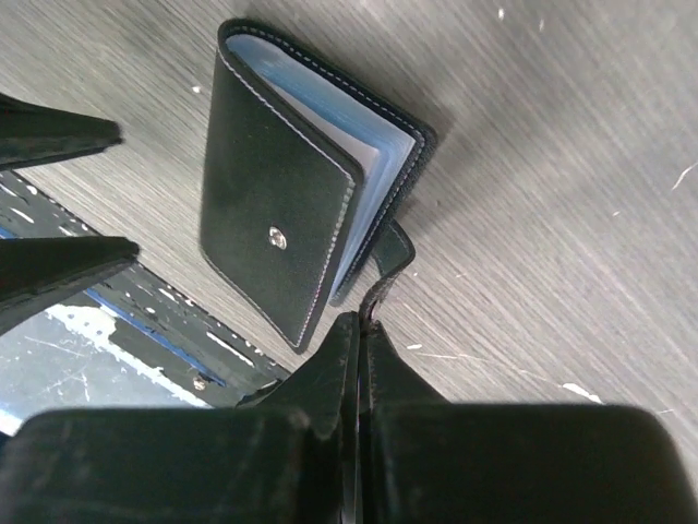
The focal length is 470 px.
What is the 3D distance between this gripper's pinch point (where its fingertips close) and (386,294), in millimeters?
77

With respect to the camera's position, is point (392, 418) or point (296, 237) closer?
point (392, 418)

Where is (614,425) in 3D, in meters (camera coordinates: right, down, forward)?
(0.019, 0.012, 0.033)

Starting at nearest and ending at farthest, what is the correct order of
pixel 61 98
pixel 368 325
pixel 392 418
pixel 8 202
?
pixel 392 418
pixel 368 325
pixel 61 98
pixel 8 202

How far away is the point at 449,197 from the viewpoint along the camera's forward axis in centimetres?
17.8

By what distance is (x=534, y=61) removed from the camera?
136 millimetres

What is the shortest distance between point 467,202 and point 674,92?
2.85 inches

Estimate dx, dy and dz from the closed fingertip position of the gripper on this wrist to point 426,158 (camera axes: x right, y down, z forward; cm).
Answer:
(2.4, -5.6, 1.8)

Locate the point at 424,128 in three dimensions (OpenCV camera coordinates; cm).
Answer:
(2.6, -4.5, 16.0)

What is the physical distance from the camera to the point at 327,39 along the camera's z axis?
0.152m

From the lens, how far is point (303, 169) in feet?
0.453

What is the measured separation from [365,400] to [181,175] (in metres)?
0.167

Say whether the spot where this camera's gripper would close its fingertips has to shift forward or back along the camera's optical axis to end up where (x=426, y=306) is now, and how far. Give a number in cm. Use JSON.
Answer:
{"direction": "forward", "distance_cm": 7.5}

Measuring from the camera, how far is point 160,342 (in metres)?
0.327

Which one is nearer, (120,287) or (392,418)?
(392,418)

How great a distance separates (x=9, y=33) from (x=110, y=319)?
19.0cm

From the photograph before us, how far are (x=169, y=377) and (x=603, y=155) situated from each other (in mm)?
329

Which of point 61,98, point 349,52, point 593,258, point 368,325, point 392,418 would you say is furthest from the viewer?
point 61,98

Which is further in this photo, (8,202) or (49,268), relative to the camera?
(8,202)

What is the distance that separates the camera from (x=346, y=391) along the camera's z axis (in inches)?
3.34

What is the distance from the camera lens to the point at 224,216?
0.601ft

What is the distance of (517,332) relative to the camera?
0.712 ft

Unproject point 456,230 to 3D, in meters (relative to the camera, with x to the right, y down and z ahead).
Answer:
(0.043, -0.012, 0.188)

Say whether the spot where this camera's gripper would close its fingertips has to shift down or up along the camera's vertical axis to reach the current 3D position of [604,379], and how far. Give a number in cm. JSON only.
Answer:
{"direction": "down", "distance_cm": 3.7}

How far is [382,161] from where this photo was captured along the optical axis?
0.131 metres

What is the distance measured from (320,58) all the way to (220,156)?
4.7 centimetres

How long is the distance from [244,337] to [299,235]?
0.159 m
